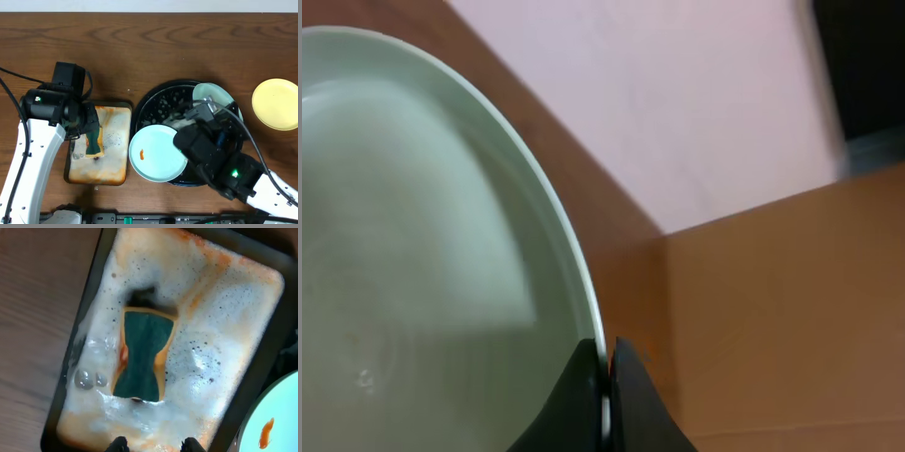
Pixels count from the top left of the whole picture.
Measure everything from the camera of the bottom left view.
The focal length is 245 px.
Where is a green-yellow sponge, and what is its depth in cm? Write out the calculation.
Position in the image: (141, 356)
Edge pixels: (137, 398), (150, 308)
Size in pixels = √((150 − 137)² + (398 − 308)²) = 91 px
True size ≈ 9.0 cm
Distance = focal length × true size ÷ size in pixels = 245 × 9.0 ÷ 91 = 24.2 cm
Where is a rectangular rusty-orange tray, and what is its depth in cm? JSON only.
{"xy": [228, 303], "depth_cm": 24.9}
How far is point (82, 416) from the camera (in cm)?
27.5
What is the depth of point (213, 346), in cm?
26.0
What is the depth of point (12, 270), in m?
0.239
